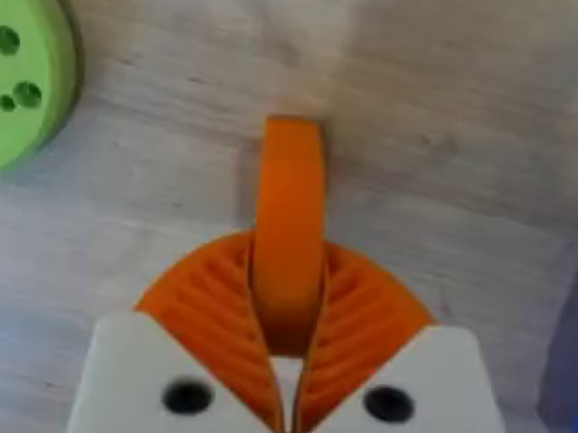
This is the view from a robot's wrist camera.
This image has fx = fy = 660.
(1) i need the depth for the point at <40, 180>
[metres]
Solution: 0.259 metres
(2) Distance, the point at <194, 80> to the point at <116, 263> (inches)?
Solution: 3.5 inches
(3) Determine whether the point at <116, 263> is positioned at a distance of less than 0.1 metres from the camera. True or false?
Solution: false
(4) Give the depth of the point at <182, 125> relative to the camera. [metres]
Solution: 0.246 metres
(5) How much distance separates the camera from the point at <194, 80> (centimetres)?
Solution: 23.8 centimetres
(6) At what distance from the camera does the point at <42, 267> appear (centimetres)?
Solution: 27.9 centimetres
